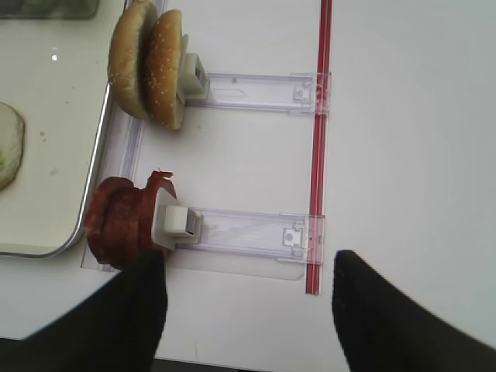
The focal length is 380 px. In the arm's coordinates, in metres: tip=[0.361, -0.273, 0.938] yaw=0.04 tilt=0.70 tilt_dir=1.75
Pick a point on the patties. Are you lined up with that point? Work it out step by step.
Patties: at (119, 220)
Spot straight below the gripper: (273, 289)
Offset right in the picture ≈ -0.103 m
Offset up in the picture ≈ 0.044 m
Picture right, in the arm's axes = (cos(yaw), sin(yaw)) = (cos(0.04), sin(0.04)) = (0.999, 0.040)
Picture up, in the arm's axes = (-sin(yaw), cos(yaw)) = (-0.040, 0.999)
Move = offset right · picture right + offset up · picture up = -0.103 · (0.999, 0.040) + 0.044 · (-0.040, 0.999) = (-0.105, 0.040) m
Target = tip + move = (0.361, -0.273) + (-0.105, 0.040) = (0.256, -0.233) m
Length of the move = √((-0.105)² + 0.040²) = 0.112 m
Lined up (within 0.02 m)? 0.112 ≥ 0.02, so no
